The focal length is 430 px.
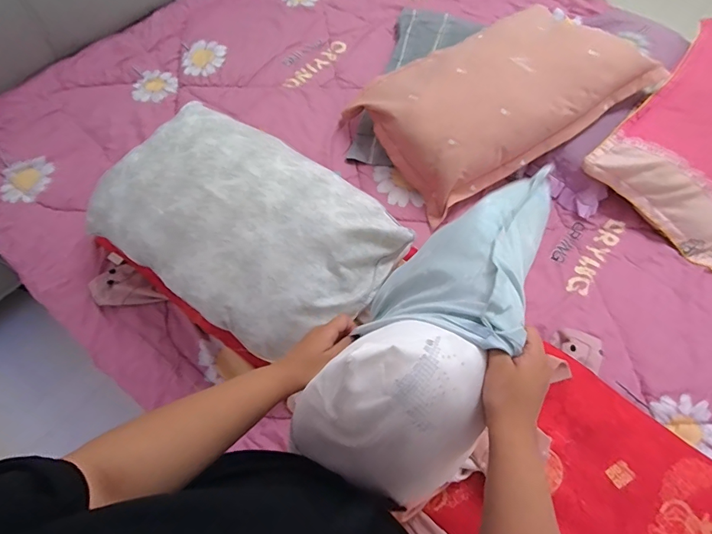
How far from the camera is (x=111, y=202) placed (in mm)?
790

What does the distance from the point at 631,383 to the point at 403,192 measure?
635 mm

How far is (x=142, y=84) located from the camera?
1225 mm

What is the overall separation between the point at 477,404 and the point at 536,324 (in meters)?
0.571

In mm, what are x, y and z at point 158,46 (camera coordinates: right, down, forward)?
(-591, -658, 1300)

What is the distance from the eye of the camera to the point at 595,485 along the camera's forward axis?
2.347ft

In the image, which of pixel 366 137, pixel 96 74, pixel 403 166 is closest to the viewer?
pixel 403 166

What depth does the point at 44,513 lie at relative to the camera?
272mm

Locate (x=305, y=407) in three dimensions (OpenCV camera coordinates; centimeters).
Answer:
(-5.3, 14.8, 45.3)

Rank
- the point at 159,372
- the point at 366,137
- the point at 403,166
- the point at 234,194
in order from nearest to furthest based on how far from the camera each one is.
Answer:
1. the point at 234,194
2. the point at 159,372
3. the point at 403,166
4. the point at 366,137

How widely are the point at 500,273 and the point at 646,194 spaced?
2.458 feet

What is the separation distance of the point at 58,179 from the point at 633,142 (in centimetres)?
137.0

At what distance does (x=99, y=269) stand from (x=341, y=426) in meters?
0.799

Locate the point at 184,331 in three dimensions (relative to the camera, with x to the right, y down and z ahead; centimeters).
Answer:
(-35.1, 13.3, 88.7)

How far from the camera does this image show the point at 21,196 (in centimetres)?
108.1

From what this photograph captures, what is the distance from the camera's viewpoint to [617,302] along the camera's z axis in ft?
3.001

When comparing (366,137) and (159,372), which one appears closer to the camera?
(159,372)

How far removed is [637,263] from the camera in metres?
0.964

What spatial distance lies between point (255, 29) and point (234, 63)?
0.499 feet

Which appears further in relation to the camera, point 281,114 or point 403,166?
point 281,114

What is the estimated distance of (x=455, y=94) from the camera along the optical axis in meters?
0.932

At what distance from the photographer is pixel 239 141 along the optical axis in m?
0.762

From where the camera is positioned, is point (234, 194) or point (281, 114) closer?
point (234, 194)
